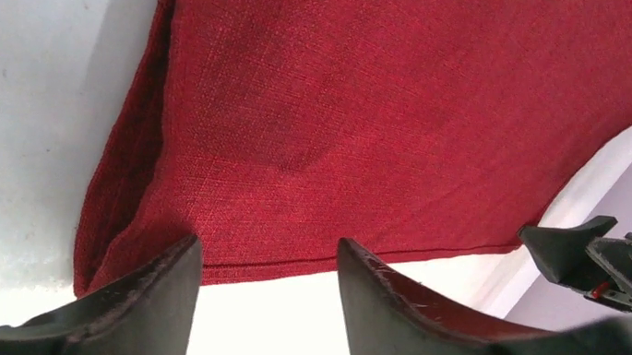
How far apart are the jaw tips and the cloth seen at [383, 111] in meters? Answer: I'd put it at 0.08 meters.
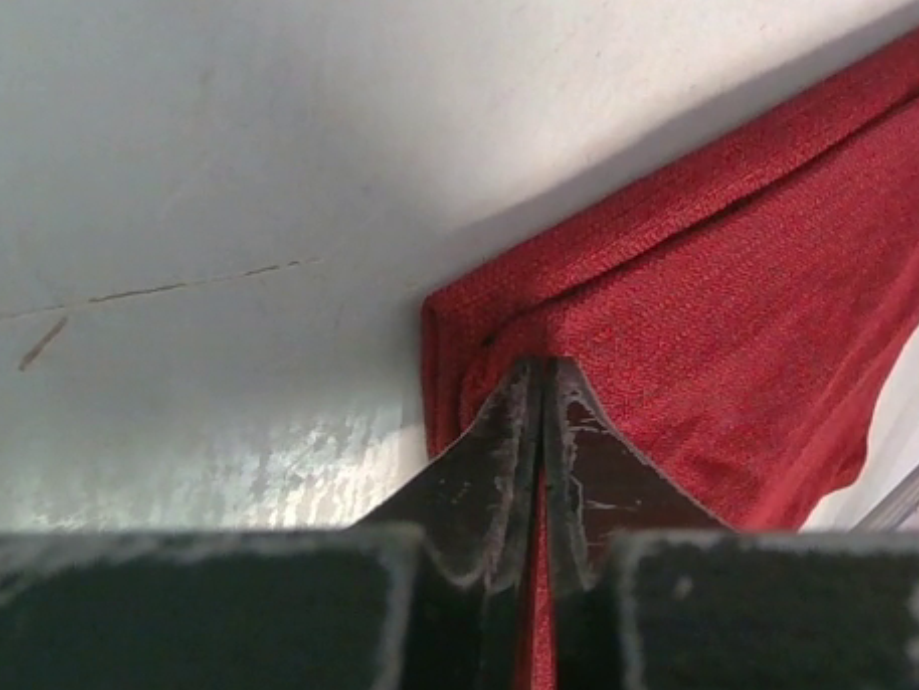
How far apart are the jaw tips and the cloth seen at [726, 292] in meters? Answer: I'd put it at 0.06 meters.
